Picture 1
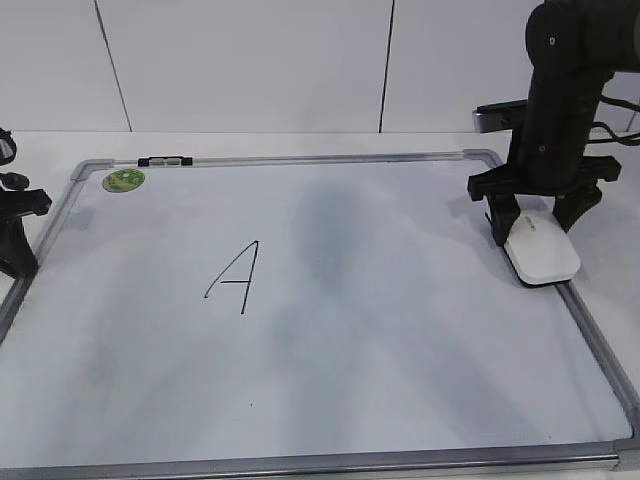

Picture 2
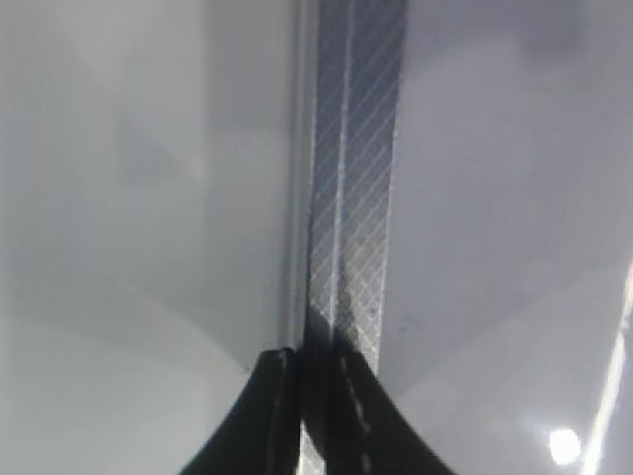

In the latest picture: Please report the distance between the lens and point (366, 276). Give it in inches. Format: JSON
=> {"result_in": 5}
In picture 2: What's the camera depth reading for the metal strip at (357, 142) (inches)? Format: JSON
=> {"result_in": 5}
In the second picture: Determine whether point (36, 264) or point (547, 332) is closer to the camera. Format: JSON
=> {"result": "point (36, 264)"}
